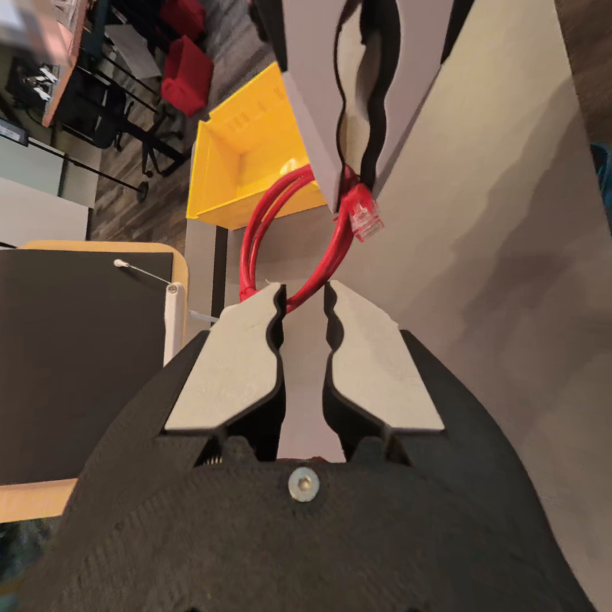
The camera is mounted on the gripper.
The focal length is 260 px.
The distance between the camera and point [596, 16] comes out to 79.5 cm.
Point [400, 215] lies at roughly 35.6 cm from the camera.
The photo places point [92, 144] at a depth of 229.6 cm.
A string stretched from point [397, 136] to point [596, 16] would measure 136.7 cm.
From point [545, 397] to point [400, 215] it is 25.9 cm.
The z-distance from the camera to point [545, 397] is 24.6 cm.
